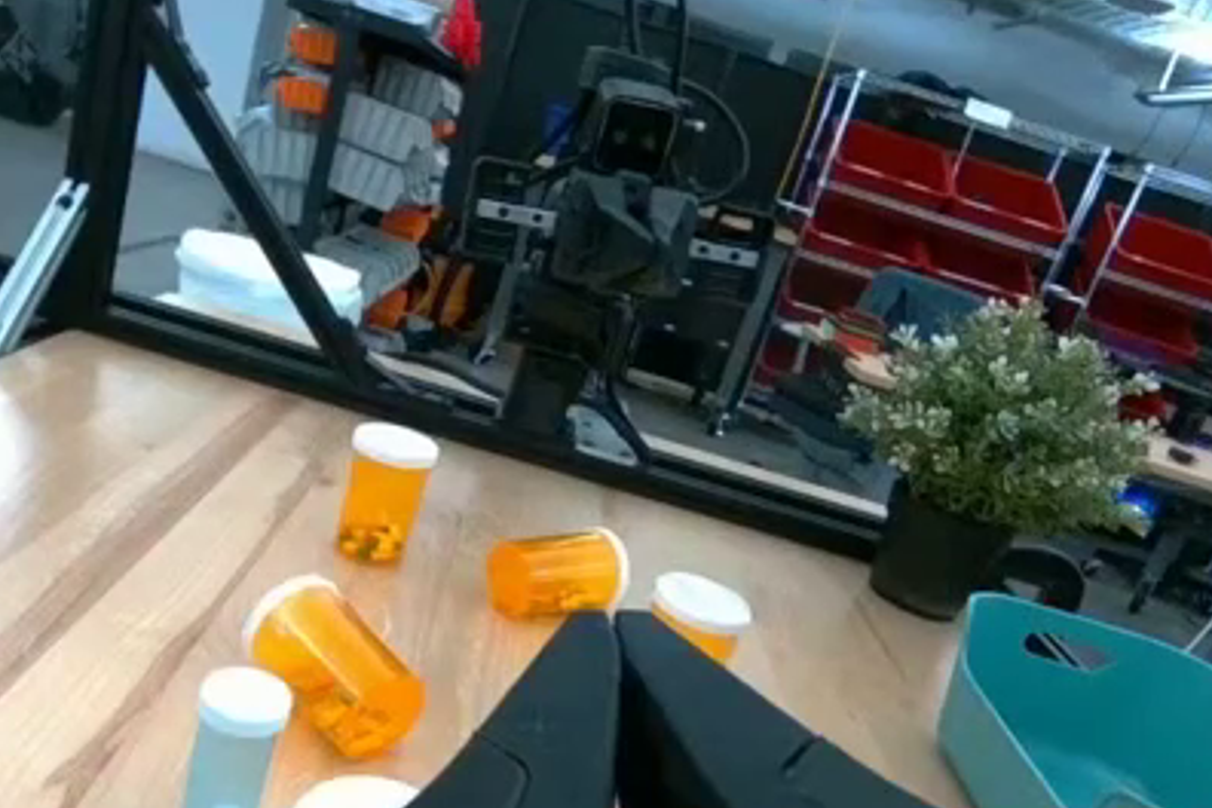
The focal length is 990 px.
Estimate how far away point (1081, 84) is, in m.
4.681
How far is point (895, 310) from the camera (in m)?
3.543
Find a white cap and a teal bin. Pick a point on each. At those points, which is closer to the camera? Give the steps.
White cap: pixel (243, 693), depth ≈ 29.0 cm
Teal bin: pixel (1121, 754), depth ≈ 52.5 cm
Compare the depths: 29.0 < 52.5
Answer: white cap
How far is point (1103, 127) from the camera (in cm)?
469.6
